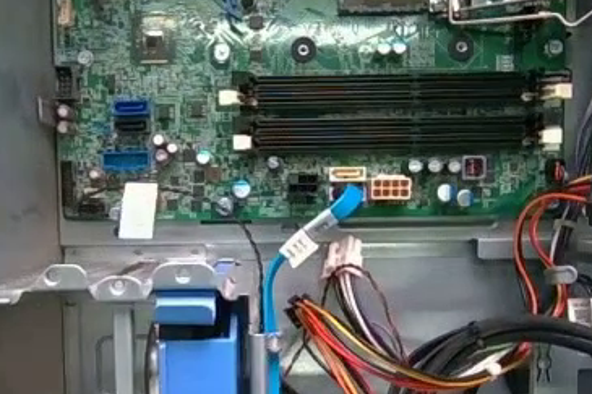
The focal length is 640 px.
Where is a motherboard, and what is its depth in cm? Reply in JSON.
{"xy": [263, 54], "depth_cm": 30.8}
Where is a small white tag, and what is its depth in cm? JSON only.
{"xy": [140, 193], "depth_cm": 26.0}
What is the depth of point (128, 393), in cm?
18.2
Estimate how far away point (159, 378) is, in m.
0.181
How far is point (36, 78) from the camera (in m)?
0.292
